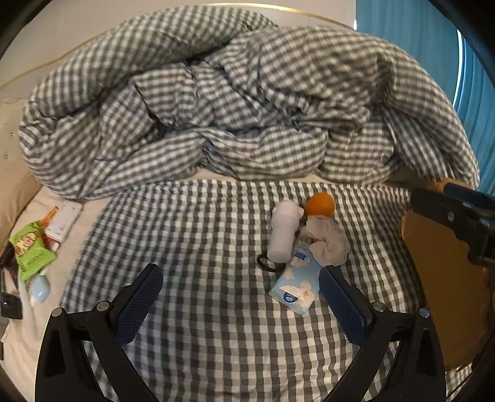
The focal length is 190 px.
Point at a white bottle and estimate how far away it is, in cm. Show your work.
Position in the image: (283, 234)
Opposite edges: (271, 228), (294, 234)
Apparent size = √((294 - 271)² + (234 - 228)²) = 24 px
Actual size ≈ 3.5 cm
Depth = focal length × actual size / apparent size = 190 × 3.5 / 24 = 27.7 cm
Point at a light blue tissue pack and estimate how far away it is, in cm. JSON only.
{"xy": [296, 285], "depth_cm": 20.8}
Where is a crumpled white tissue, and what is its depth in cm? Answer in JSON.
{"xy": [327, 243], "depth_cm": 23.6}
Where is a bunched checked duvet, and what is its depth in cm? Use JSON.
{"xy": [232, 102], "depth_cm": 30.7}
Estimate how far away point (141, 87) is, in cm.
25.7
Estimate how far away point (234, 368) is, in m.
0.159
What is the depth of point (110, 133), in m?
0.278
